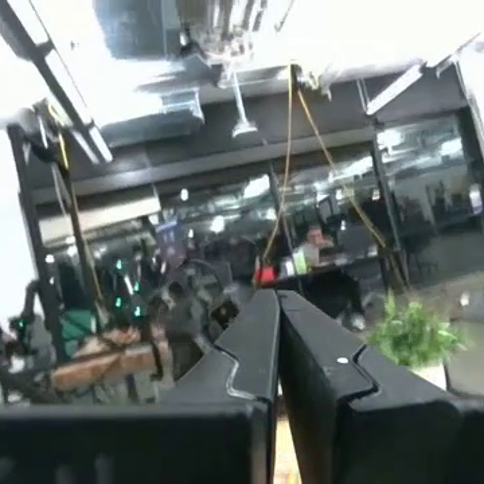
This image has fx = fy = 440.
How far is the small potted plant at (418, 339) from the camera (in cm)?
61.4
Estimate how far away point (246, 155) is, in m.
4.93
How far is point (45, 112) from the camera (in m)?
3.77
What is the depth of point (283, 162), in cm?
495.8
